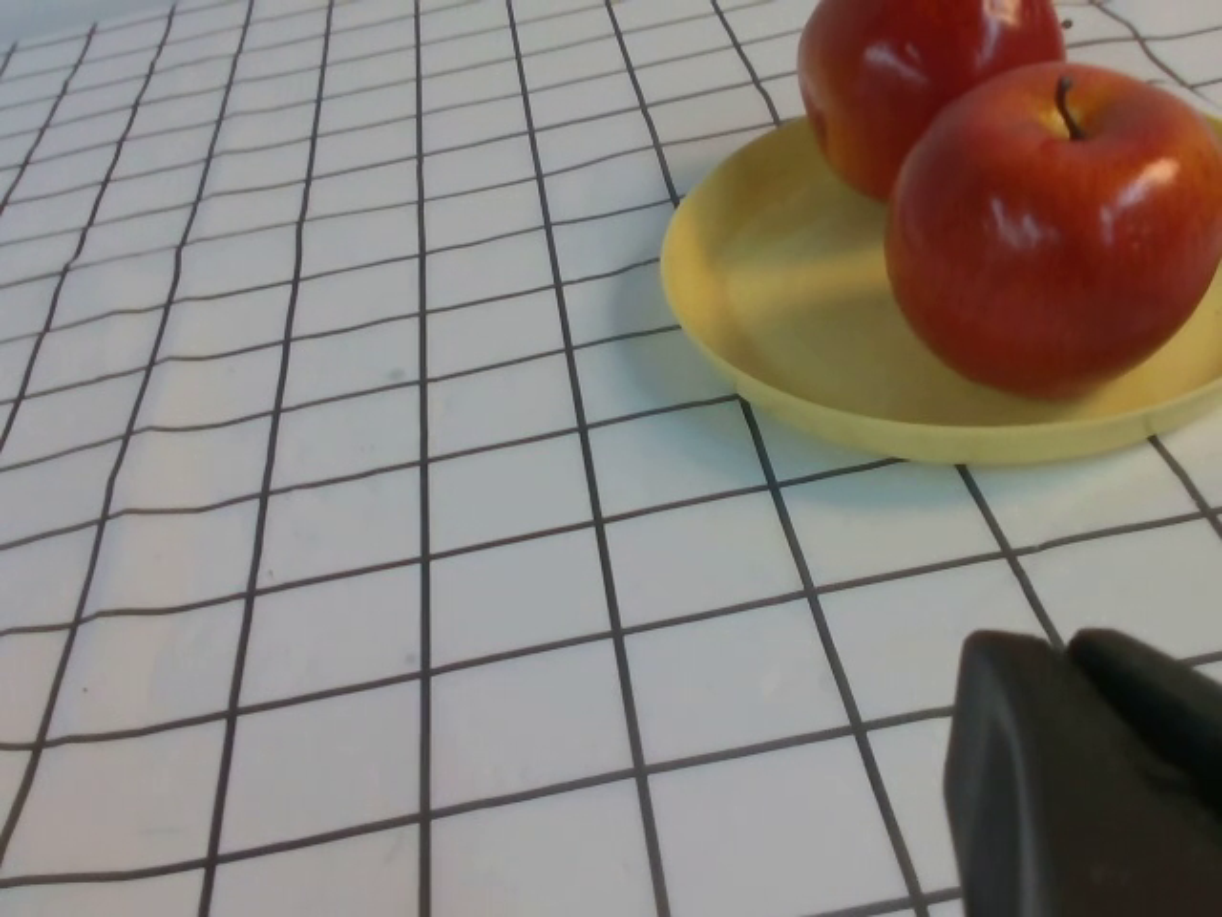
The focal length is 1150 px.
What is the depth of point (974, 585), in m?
0.271
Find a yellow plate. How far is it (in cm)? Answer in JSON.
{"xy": [774, 272], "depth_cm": 37.3}
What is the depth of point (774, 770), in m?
0.245
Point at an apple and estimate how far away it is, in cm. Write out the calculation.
Location: (1054, 220)
Opposite edges: (1053, 63), (1053, 398)
Apparent size = 398 − 63 = 335 px
Actual size ≈ 8.1 cm
Depth = focal length × actual size / apparent size = 1150 × 8.1 / 335 = 27.8 cm
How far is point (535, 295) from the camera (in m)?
0.396
